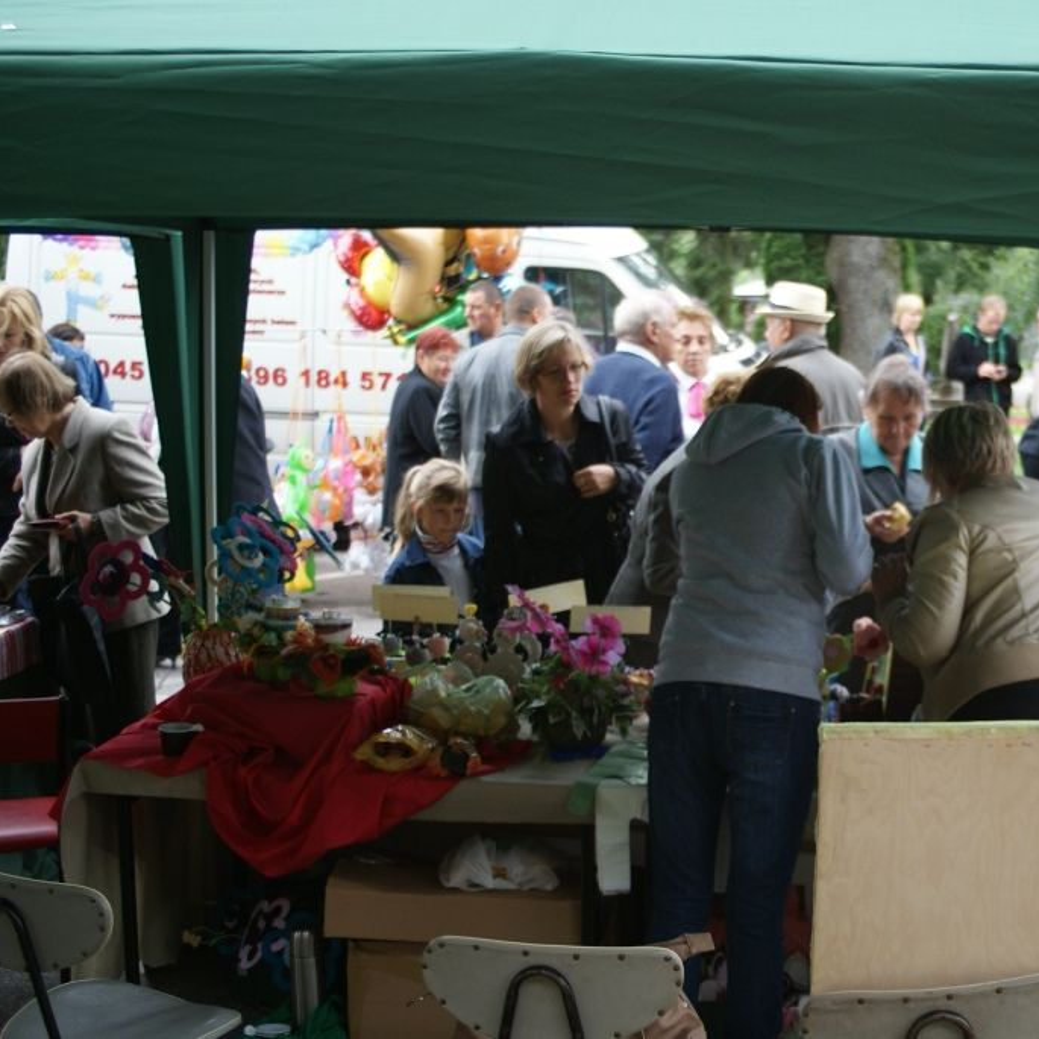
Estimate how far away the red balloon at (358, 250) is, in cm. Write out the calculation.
Edge pixels: (356, 230), (356, 276)
Physical span across the view: about 24.2 cm
Span in the image = 276 - 230 = 46 px
Focal length: about 1670 px
Depth = focal length * physical span / span in the image = 1670 * 24.2 / 46 = 878.6 cm
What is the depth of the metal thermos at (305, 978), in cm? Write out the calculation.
Edge pixels: (300, 929), (305, 1028)
Physical span across the view: about 21.6 cm
Span in the image = sqrt((305 - 300)^2 + (1028 - 929)^2) = 99 px
Depth = focal length * physical span / span in the image = 1670 * 21.6 / 99 = 364.4 cm
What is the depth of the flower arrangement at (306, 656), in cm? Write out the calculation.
Edge pixels: (242, 641), (386, 670)
Physical span across the view: about 31.8 cm
Span in the image = sqrt((386 - 242)^2 + (670 - 641)^2) = 147 px
Depth = focal length * physical span / span in the image = 1670 * 31.8 / 147 = 361.3 cm
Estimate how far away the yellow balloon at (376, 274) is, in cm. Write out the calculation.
Edge pixels: (383, 249), (371, 303)
Physical span across the view: about 29.3 cm
Span in the image = sqrt((383 - 371)^2 + (303 - 249)^2) = 55 px
Depth = focal length * physical span / span in the image = 1670 * 29.3 / 55 = 889.7 cm
